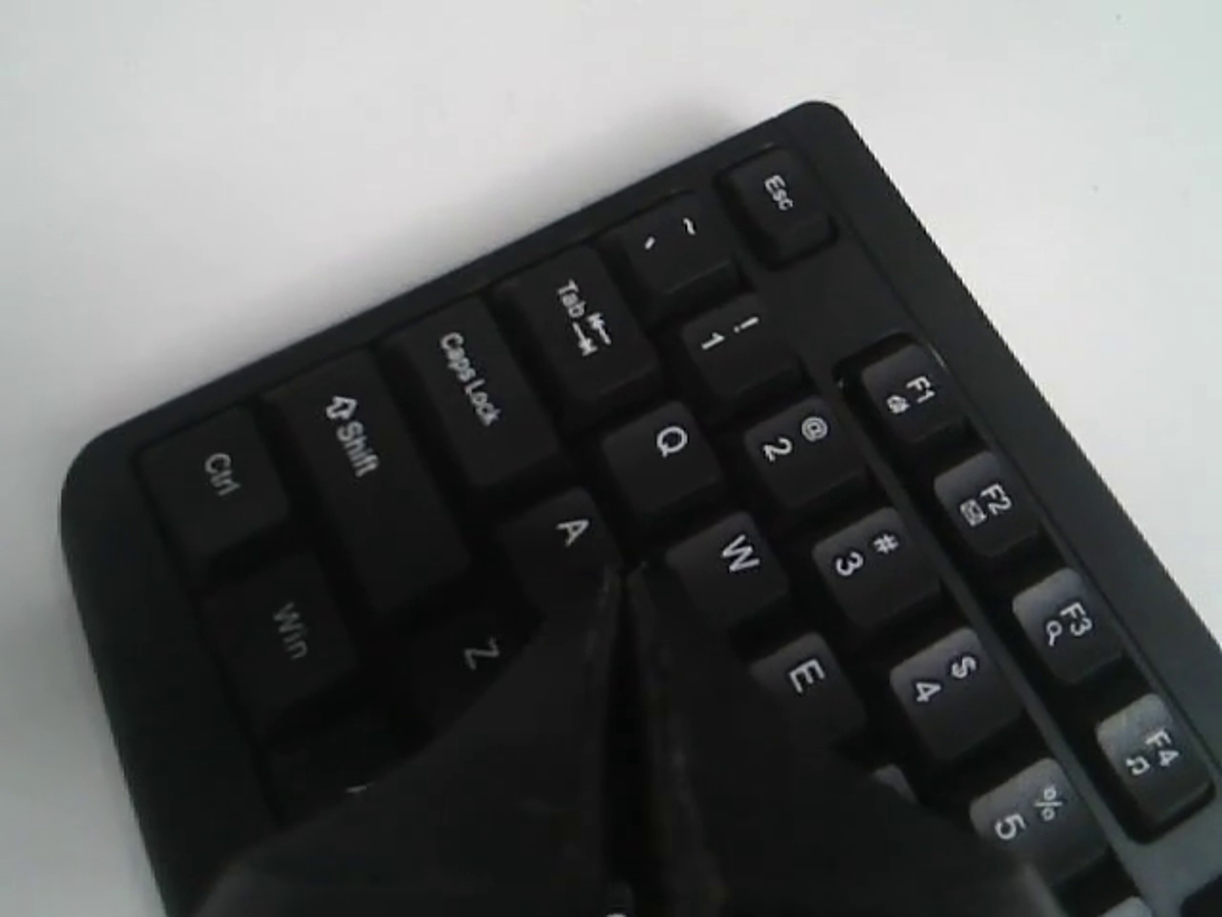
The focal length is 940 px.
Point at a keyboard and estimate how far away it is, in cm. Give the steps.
Position in the image: (728, 377)
Edges: (62, 510), (1119, 510)
Span in pixels = 1119 - 62 = 1057 px
True span ≈ 15.4 cm
Distance from the camera = focal length · true span / span in pixels = 940 · 15.4 / 1057 = 13.7 cm
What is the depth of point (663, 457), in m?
0.137
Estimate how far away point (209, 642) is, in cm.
13.0
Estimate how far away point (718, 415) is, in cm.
14.1
